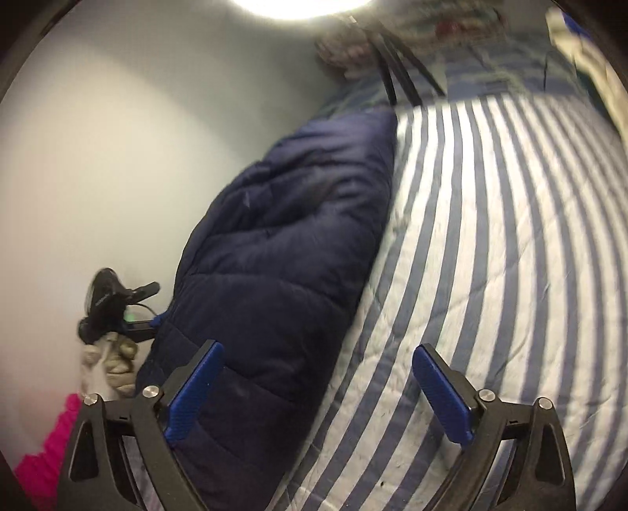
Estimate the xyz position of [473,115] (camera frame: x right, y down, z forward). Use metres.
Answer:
(0.172, -0.172, 0.181)

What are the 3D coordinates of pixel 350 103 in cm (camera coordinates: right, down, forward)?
(7.6, -37.9, 44.3)

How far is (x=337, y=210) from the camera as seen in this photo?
0.580 feet

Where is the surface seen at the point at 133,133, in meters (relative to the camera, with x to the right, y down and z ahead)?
(-0.394, -0.297, 0.338)

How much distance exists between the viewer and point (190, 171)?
0.46 m

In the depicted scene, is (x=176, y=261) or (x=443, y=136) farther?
(x=176, y=261)

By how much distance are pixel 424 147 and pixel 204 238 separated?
0.27 meters

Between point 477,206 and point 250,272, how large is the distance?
0.17m

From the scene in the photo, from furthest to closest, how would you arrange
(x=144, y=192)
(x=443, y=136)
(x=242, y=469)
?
(x=144, y=192) > (x=443, y=136) > (x=242, y=469)

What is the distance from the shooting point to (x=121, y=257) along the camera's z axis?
35.4 centimetres

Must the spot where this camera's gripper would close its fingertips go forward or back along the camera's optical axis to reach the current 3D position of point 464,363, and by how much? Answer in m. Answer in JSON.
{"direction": "back", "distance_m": 0.031}

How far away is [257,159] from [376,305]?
1.881ft

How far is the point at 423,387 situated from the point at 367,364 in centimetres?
4.6

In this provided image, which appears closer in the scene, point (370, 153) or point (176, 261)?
point (370, 153)

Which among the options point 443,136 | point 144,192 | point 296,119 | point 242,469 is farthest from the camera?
point 296,119

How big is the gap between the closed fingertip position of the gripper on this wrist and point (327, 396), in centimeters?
4.6

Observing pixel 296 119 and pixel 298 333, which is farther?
pixel 296 119

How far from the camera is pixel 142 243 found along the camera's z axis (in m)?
0.39

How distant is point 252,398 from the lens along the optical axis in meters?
0.12

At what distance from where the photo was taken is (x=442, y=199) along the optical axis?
16.2 centimetres

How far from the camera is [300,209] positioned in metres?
0.19

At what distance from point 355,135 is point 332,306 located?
0.564ft

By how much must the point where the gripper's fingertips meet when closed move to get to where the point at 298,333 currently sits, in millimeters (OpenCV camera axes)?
(-12, 0, 11)

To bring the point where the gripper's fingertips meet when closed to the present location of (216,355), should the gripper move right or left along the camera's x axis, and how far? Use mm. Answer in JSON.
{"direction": "left", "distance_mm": 53}

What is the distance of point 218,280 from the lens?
19.1 centimetres

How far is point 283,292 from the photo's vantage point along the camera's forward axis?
0.15 metres

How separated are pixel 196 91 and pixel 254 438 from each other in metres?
0.69
